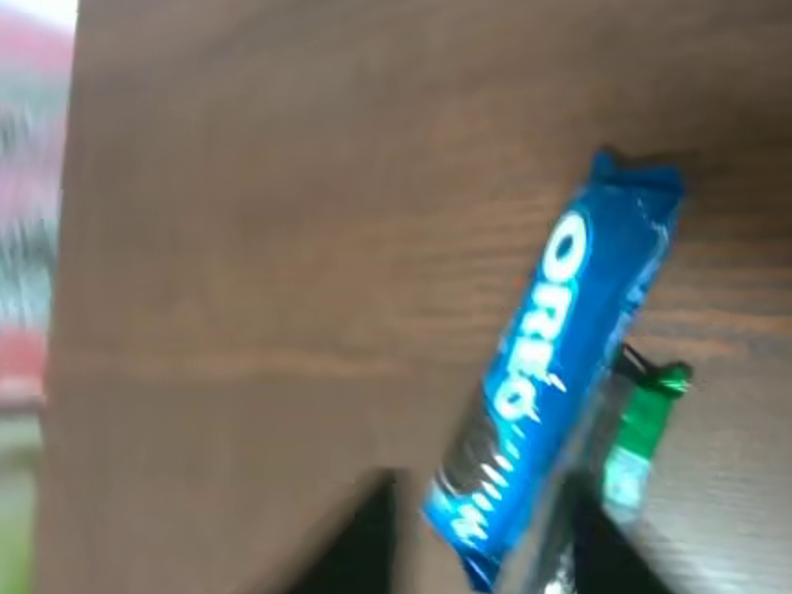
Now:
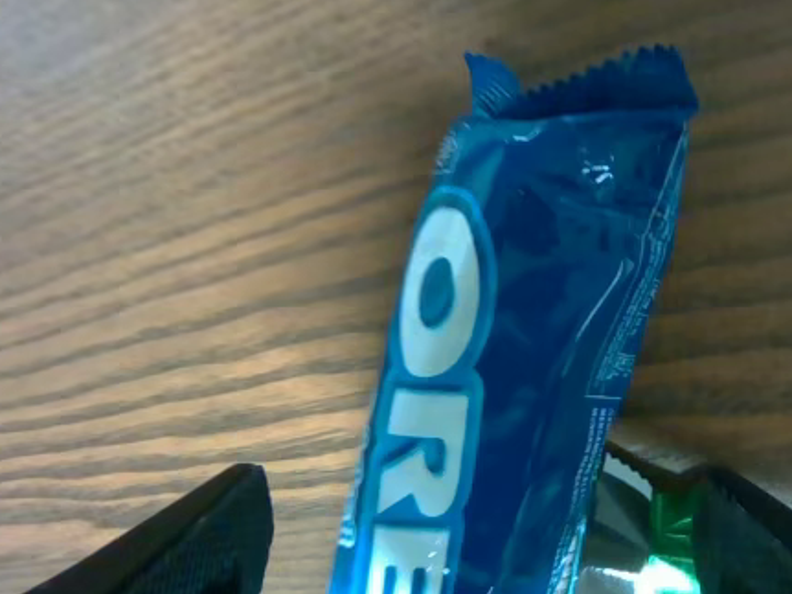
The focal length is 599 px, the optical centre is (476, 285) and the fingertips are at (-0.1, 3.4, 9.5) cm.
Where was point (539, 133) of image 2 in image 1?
[620, 192]
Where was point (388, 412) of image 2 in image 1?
[533, 289]
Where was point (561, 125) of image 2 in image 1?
[630, 192]
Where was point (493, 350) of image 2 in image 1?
[584, 278]
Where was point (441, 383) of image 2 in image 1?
[559, 284]
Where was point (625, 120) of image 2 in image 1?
[655, 195]
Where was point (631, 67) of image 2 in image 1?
[659, 171]
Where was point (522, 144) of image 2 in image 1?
[612, 196]
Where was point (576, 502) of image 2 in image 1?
[606, 353]
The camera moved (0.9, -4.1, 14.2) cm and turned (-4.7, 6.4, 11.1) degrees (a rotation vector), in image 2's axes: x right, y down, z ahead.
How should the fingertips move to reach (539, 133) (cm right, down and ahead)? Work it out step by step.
Same point in image 1: (620, 192)
Lens distortion: small, but there's too little parallax to triangulate reliably
Estimated depth: about 9.7 cm
Right of the camera = (x - centre x) * depth / focal length = (539 - 476) * 9.7 / 599 = 1.0 cm
Down from the camera = (y - centre y) * depth / focal length = (133 - 285) * 9.7 / 599 = -2.5 cm
From the fingertips = (right, down, depth) - fingertips = (1.0, -2.5, 9.7) - (-0.1, 3.4, 9.5) = (1.1, -5.9, 0.2) cm
If I closed now, would that point be between the fingertips? no
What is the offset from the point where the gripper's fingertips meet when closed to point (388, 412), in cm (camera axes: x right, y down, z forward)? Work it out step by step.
Same point in image 1: (533, 289)
Lens distortion: small
Without the rotation = (533, 289) rotated by (4.7, -6.4, -11.1) degrees = (461, 236)
Disparity in y = 236 - 412 = -176 px
Pixels from centre = 236 - 285 = -49 px
Depth = (focal length * move down - pixels from centre * move ahead) / disparity = (599 * (-4.1) - (-49) * 14.2) / (-176) = (-2455.9 - (-695.8)) / (-176) = -1760.1 / (-176) = 10.0 cm
Right of the camera = (x - centre x) * depth / focal length = (388 - 476) * 10.0 / 599 = -1.5 cm
Down from the camera = (y - centre y) * depth / focal length = (412 - 285) * 10.0 / 599 = 2.1 cm
From the fingertips = (right, down, depth) - fingertips = (-1.5, 2.1, 10.0) - (-0.1, 3.4, 9.5) = (-1.4, -1.3, 0.5) cm
If I closed now, would that point be between the fingertips? maybe
